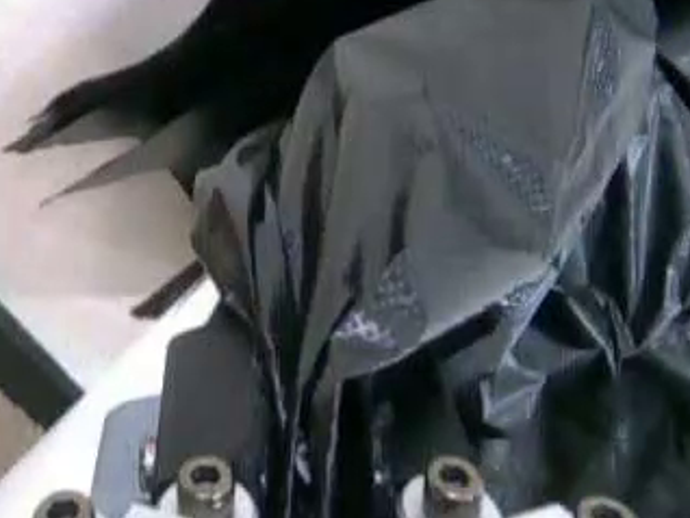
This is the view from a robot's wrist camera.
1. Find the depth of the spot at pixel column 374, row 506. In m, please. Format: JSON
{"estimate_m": 0.092}
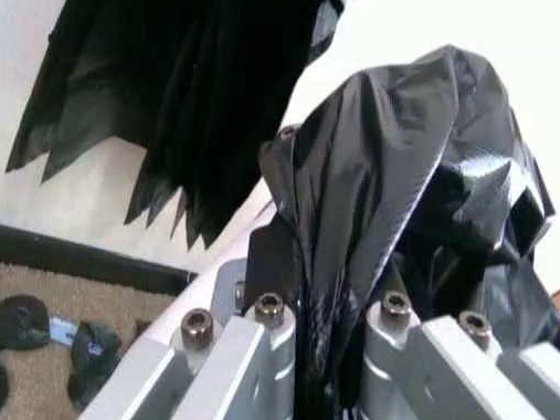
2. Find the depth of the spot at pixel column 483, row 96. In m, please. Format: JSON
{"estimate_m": 0.126}
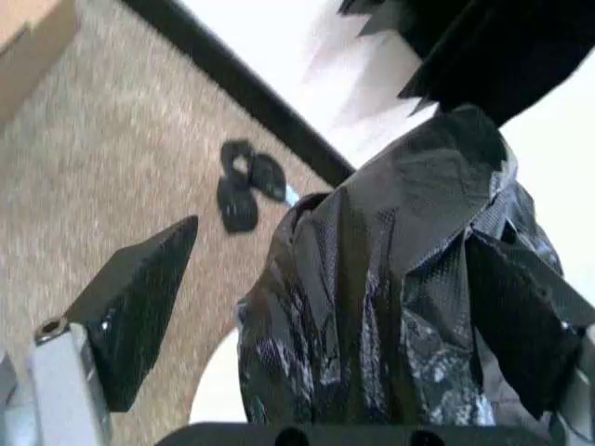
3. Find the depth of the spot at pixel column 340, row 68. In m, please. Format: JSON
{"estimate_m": 0.411}
